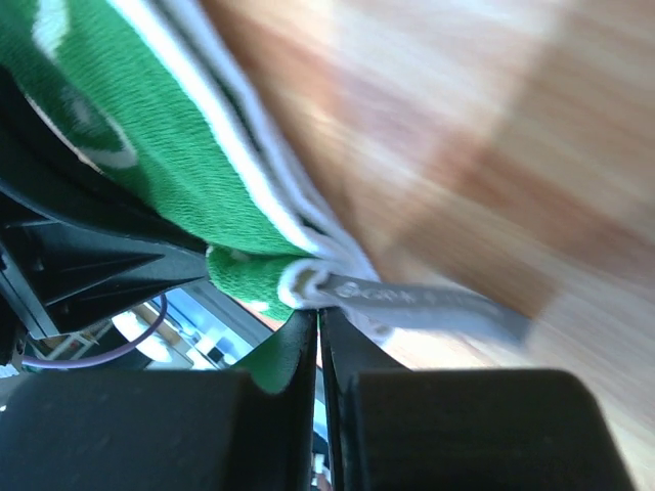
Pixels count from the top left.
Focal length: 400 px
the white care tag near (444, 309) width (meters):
0.012
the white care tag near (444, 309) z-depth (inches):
4.2
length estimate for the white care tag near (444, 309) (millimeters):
55
